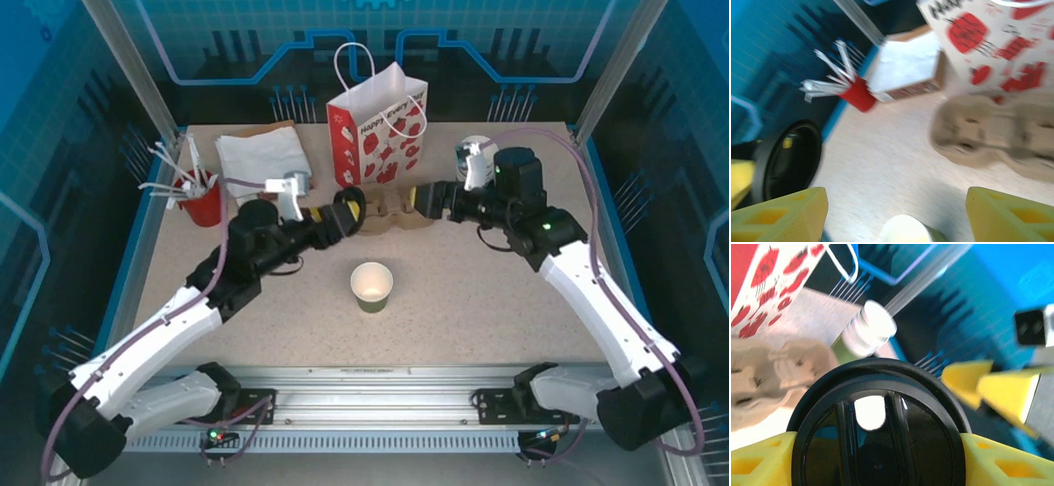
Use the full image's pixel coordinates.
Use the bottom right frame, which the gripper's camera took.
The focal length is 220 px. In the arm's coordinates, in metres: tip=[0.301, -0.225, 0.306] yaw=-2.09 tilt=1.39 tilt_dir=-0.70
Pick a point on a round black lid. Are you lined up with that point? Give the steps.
Round black lid: at (875, 445)
Where the gripper would land, going straight down: (878, 445)
Error right in the picture ≈ -0.004 m
Error up in the picture ≈ -0.002 m
Picture right, in the arm's axes = (cos(yaw), sin(yaw)) = (cos(-2.09), sin(-2.09)) = (-0.496, -0.868)
Picture up, in the arm's axes = (-sin(yaw), cos(yaw)) = (0.868, -0.496)
Move = error right × picture right + error up × picture up = -0.004 × (-0.496, -0.868) + (-0.002) × (0.868, -0.496) = (0.000, 0.004) m
Goal = tip + move = (0.301, -0.225) + (0.000, 0.004) = (0.301, -0.221) m
Length of the move = √(0.000² + 0.004²) = 0.004 m
Lined up (within 0.02 m)? 0.004 < 0.02, so yes
